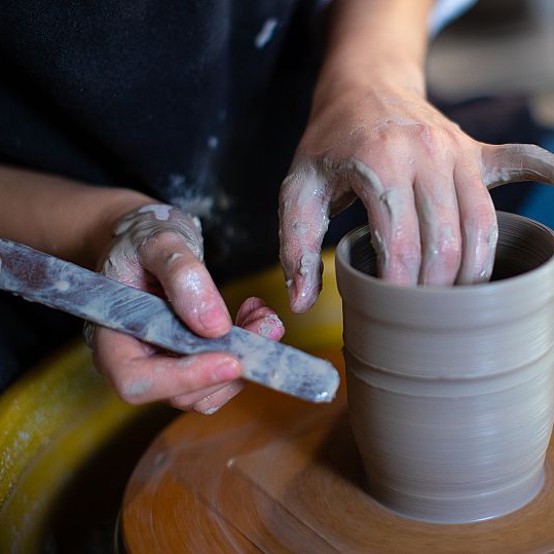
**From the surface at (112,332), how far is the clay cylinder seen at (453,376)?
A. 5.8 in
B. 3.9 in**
A

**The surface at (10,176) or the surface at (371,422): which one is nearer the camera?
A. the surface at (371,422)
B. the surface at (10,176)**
A

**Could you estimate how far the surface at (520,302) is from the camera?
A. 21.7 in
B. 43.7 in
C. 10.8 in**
A

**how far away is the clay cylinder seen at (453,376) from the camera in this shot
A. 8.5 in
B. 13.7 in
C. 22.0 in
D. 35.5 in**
C

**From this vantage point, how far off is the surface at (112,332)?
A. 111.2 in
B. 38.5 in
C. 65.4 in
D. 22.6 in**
D

